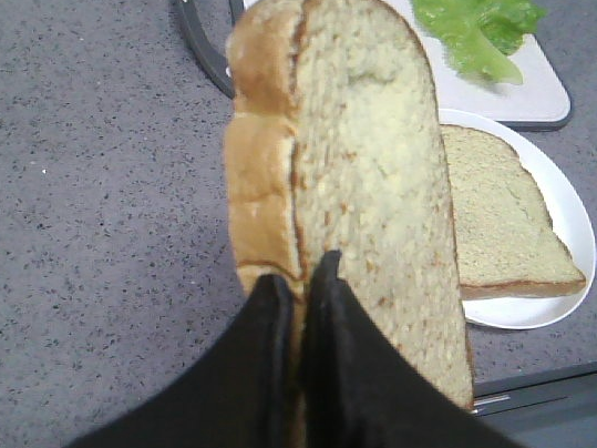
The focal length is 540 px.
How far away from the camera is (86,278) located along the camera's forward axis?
0.32m

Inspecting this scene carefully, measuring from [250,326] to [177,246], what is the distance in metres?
0.25

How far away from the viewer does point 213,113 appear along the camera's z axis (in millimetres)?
400

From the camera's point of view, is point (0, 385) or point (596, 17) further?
point (596, 17)

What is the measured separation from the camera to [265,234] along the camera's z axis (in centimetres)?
11.8

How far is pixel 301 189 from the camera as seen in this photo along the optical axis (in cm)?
11.9

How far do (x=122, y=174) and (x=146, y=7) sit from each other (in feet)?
0.54

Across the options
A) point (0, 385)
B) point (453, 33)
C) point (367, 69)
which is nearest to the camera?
point (367, 69)

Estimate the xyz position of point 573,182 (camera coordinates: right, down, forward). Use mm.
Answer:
(234, -35, 460)

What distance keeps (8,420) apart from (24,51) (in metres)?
0.25

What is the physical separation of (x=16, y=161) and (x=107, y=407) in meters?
0.16

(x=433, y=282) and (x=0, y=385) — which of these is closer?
(x=433, y=282)

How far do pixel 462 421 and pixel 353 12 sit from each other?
0.10 meters

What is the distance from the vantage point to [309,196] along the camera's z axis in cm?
12.2

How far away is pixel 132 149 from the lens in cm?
36.7

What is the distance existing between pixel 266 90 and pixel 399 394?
0.231 ft

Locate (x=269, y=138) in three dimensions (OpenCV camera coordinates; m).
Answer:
(-0.006, -0.019, 0.116)

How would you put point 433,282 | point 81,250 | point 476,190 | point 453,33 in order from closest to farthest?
1. point 433,282
2. point 81,250
3. point 476,190
4. point 453,33

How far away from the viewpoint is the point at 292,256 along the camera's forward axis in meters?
0.12

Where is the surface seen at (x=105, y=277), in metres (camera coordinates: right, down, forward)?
(-0.111, 0.031, 0.319)

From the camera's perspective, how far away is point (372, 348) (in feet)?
0.30

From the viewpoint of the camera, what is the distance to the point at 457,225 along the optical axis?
1.221 feet

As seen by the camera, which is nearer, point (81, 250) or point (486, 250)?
point (81, 250)
